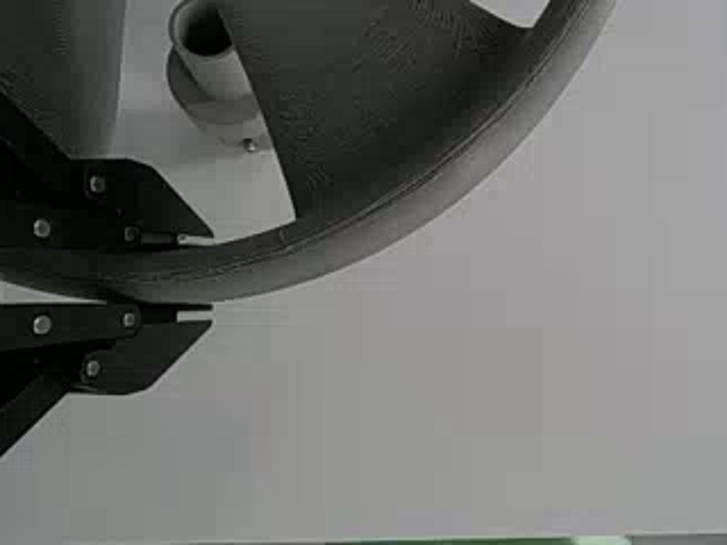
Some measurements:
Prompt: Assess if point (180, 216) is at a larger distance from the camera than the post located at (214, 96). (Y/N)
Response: N

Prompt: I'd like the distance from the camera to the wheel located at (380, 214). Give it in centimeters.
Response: 11.6 cm.

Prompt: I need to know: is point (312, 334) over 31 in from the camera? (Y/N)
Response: N

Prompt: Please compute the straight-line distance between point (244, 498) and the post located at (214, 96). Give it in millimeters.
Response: roughly 255 mm

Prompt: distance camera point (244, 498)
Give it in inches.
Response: 13.1 in or so.

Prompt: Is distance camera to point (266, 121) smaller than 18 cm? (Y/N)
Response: Y

